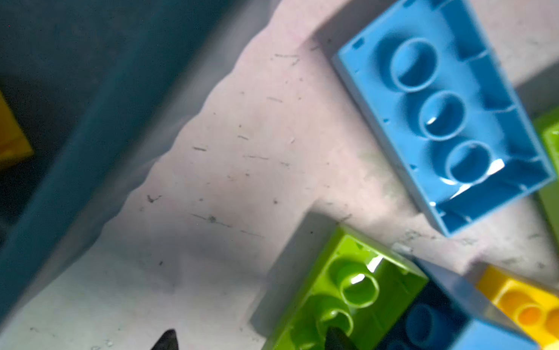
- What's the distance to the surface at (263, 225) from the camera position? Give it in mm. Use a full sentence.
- The image puts the surface at (263, 225) at a depth of 98 millimetres.
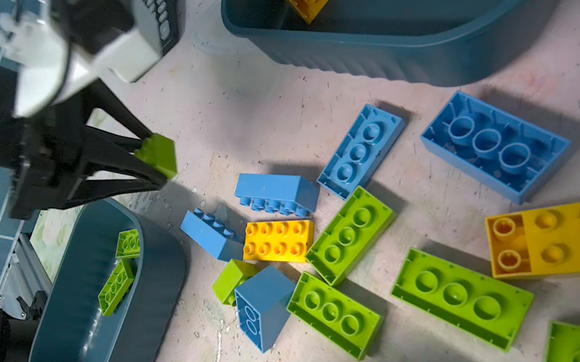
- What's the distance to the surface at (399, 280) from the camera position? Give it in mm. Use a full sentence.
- The image puts the surface at (399, 280) at a depth of 215 millimetres.
